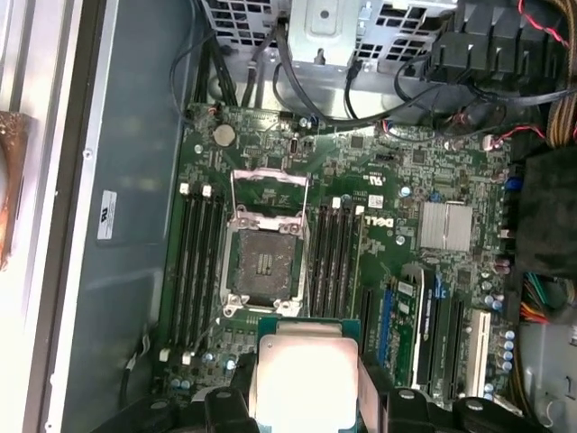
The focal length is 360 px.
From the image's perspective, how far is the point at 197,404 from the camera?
107mm

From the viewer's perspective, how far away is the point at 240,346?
322 mm

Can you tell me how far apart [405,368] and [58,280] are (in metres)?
0.233

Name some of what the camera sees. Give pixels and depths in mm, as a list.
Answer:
- motherboard (389, 180): 330 mm
- open socket (261, 262): 325 mm

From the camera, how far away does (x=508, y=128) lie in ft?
1.056

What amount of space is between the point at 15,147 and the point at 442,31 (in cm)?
40.1

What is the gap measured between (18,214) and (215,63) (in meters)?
0.247

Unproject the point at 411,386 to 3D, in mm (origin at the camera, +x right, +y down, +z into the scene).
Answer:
(89, 118, 253)

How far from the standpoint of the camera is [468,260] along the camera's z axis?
1.065 ft

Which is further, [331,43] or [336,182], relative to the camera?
[336,182]

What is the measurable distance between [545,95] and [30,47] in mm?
465

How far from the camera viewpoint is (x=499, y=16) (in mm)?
259

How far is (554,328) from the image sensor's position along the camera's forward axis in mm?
282

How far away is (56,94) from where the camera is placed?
357mm

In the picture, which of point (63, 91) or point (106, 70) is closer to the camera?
point (106, 70)

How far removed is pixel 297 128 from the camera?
333 millimetres

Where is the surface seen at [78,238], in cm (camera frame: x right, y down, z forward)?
(-10.5, 0.9, 18.0)

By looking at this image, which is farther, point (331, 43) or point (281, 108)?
point (281, 108)
